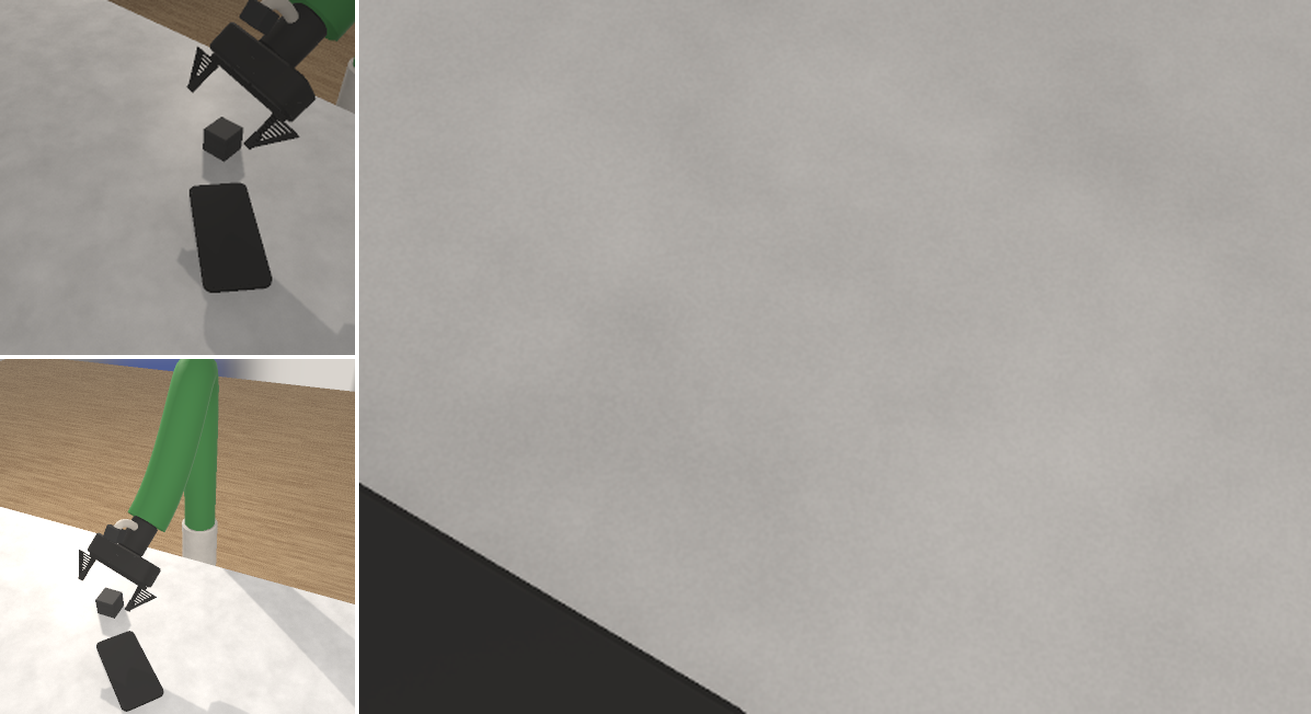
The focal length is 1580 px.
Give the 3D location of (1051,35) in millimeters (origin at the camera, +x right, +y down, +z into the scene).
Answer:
(40, -59, 287)

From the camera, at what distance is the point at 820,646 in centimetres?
21.9

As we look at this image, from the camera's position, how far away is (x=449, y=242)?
25.2 centimetres

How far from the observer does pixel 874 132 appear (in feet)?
0.890

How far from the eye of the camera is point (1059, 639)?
0.727 ft

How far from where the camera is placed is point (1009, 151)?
27.1 centimetres

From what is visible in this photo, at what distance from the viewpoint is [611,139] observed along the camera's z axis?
0.266 meters

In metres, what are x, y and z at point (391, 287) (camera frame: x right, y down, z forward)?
(-0.069, -0.011, 0.246)

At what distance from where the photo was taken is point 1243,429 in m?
0.243

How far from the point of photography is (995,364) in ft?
0.809

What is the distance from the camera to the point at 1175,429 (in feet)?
0.795
